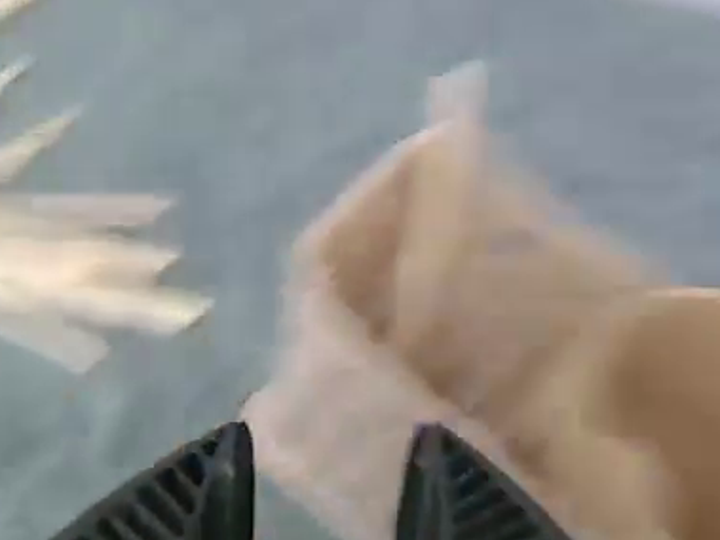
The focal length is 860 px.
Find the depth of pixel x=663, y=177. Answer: about 461 millimeters
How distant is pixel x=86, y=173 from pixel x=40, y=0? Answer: about 102 millimeters
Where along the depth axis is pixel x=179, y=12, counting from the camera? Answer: about 438 millimeters
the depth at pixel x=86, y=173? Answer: about 385 millimeters
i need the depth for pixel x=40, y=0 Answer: about 422 millimeters
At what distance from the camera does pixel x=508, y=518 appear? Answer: about 110 millimeters
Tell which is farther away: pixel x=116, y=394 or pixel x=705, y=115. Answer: pixel x=705, y=115
